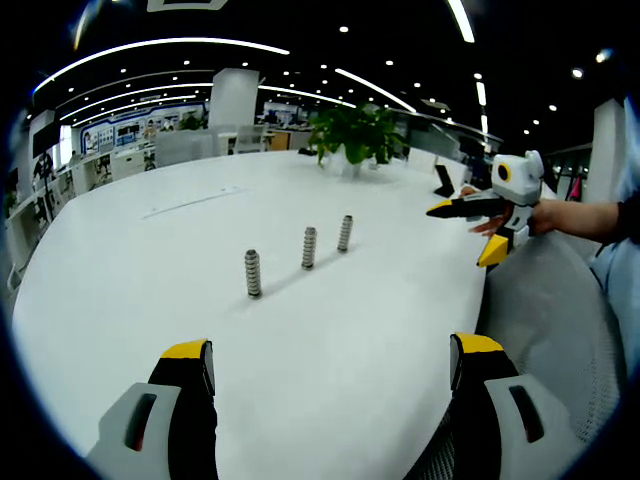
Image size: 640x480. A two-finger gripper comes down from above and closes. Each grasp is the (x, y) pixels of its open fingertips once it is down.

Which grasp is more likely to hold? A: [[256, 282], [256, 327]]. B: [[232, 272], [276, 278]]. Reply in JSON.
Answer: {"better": "B", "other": "finger_hits_object"}

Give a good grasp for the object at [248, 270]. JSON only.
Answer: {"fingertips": [[233, 272], [275, 278]]}

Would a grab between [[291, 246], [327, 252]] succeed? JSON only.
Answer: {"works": true}

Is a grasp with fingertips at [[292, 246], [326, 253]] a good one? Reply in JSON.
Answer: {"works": true}

